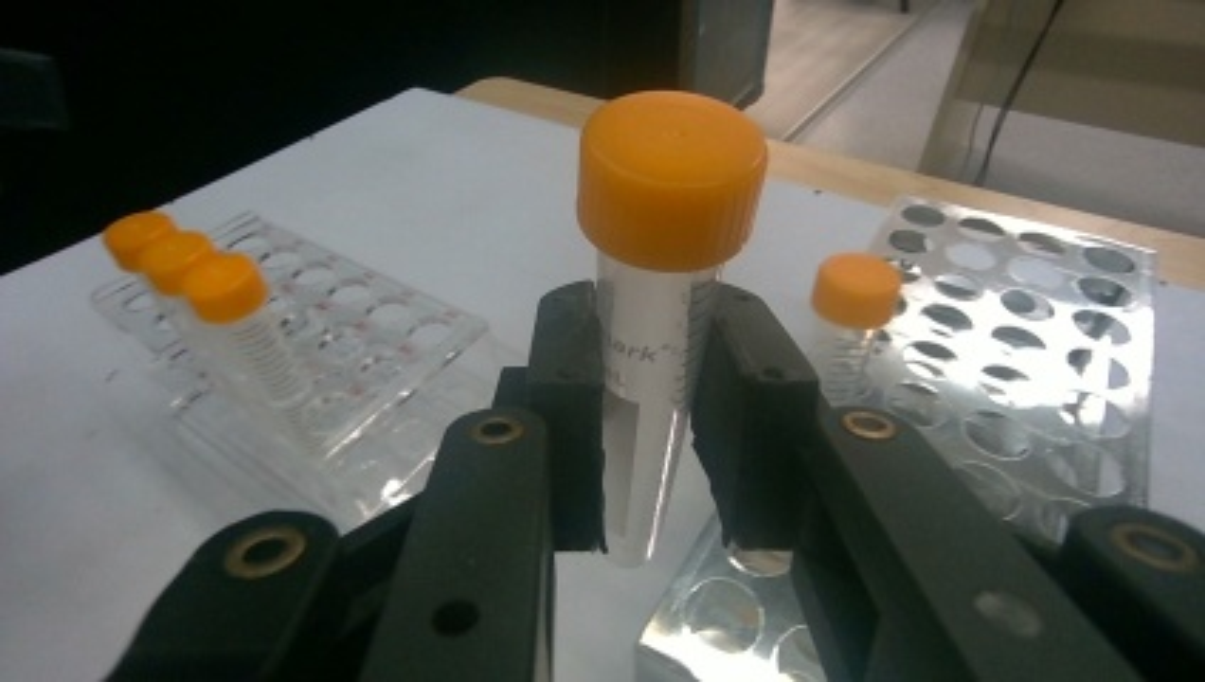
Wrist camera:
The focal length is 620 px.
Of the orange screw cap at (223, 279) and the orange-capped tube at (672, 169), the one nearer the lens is the orange-capped tube.
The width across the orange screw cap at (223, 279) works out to 2 cm.
